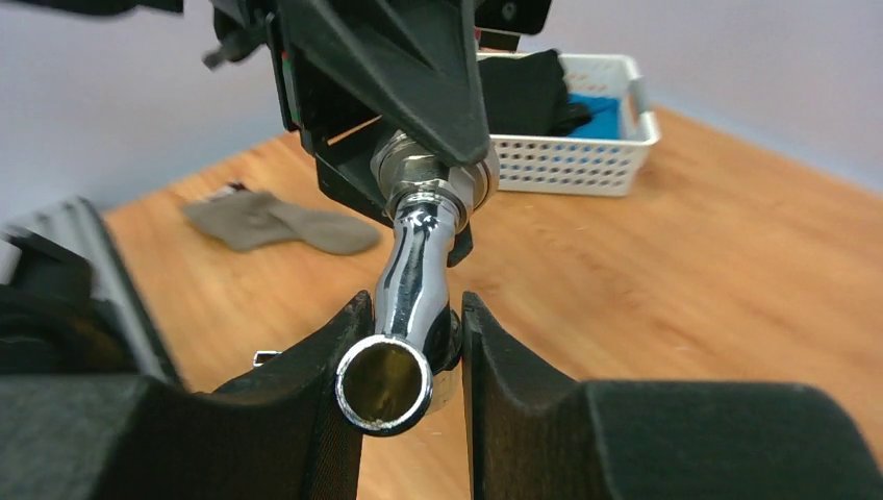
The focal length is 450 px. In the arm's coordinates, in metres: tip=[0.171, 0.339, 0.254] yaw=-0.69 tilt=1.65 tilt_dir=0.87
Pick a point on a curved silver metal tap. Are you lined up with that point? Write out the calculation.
Curved silver metal tap: at (397, 369)
Going straight down, the gripper lands at: (419, 306)
Error right in the picture ≈ -0.001 m
Error up in the picture ≈ -0.043 m
Picture right, in the arm's axes = (cos(yaw), sin(yaw)) = (cos(-0.69), sin(-0.69)) = (0.771, -0.637)
Picture up, in the arm's axes = (-sin(yaw), cos(yaw)) = (0.637, 0.771)
Move = error right × picture right + error up × picture up = -0.001 × (0.771, -0.637) + (-0.043) × (0.637, 0.771) = (-0.028, -0.033) m
New position = tip + move = (0.171, 0.339) + (-0.028, -0.033) = (0.143, 0.306) m
Distance to move = √((-0.028)² + (-0.033)²) = 0.043 m
Lined up (within 0.02 m)? 0.043 ≥ 0.02, so no
